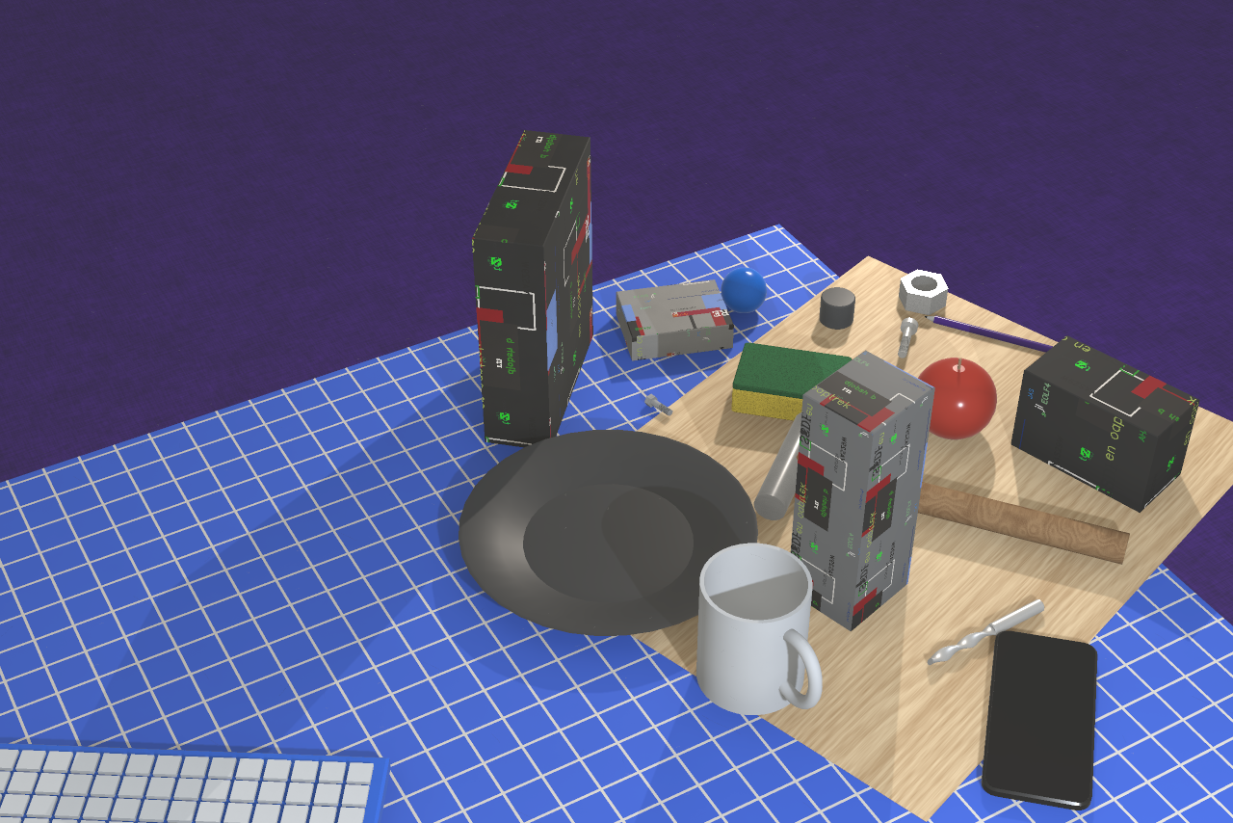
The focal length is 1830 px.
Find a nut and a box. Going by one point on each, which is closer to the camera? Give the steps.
Nut: at (923, 292), depth ≈ 166.7 cm
Box: at (860, 485), depth ≈ 128.1 cm
Depths: 128.1 < 166.7
Answer: box
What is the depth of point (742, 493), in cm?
146.0
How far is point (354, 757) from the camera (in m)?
1.263
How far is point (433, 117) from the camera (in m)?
3.502
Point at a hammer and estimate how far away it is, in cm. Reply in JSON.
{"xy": [957, 511], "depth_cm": 144.5}
